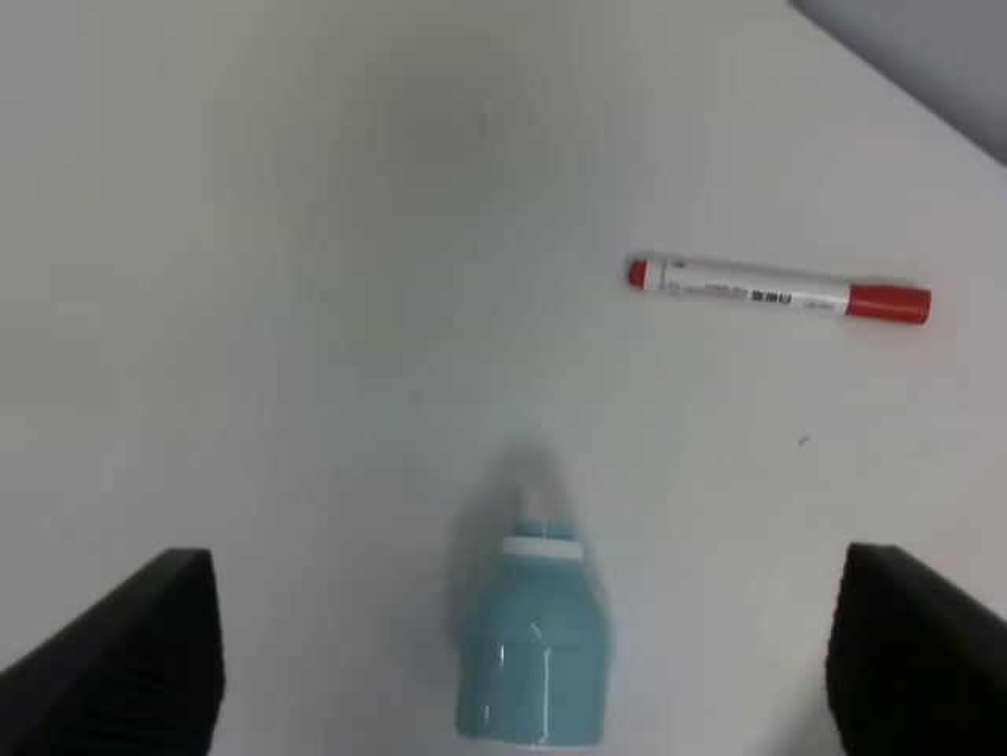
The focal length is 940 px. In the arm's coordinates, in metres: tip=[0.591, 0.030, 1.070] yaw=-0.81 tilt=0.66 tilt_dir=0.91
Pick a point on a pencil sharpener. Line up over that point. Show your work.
Pencil sharpener: at (532, 659)
Going straight down, the gripper lands at: (589, 636)
Offset right in the picture ~ -0.022 m
Offset up in the picture ~ -0.008 m
Picture right, in the arm's axes = (cos(yaw), sin(yaw)) = (cos(-0.81), sin(-0.81)) = (0.689, -0.724)
Picture up, in the arm's axes = (-sin(yaw), cos(yaw)) = (0.724, 0.689)
Move = offset right * picture right + offset up * picture up = -0.022 * (0.689, -0.724) + (-0.008) * (0.724, 0.689) = (-0.021, 0.010) m
Target = tip + move = (0.591, 0.030) + (-0.021, 0.010) = (0.570, 0.040) m
Distance to move = sqrt((-0.021)**2 + 0.010**2) = 0.023 m
Lined up before moving (within 0.02 m)? 0.023 >= 0.02, so no
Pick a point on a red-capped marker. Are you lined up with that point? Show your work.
Red-capped marker: at (781, 289)
Going straight down, the gripper lands at: (589, 636)
Offset right in the picture ~ 0.098 m
Offset up in the picture ~ 0.164 m
Picture right, in the arm's axes = (cos(yaw), sin(yaw)) = (cos(-0.81), sin(-0.81)) = (0.689, -0.724)
Picture up, in the arm's axes = (-sin(yaw), cos(yaw)) = (0.724, 0.689)
Move = offset right * picture right + offset up * picture up = 0.098 * (0.689, -0.724) + 0.164 * (0.724, 0.689) = (0.186, 0.042) m
Target = tip + move = (0.591, 0.030) + (0.186, 0.042) = (0.777, 0.072) m
Distance to move = sqrt(0.186**2 + 0.042**2) = 0.191 m
Lined up (within 0.02 m)? 0.191 >= 0.02, so no
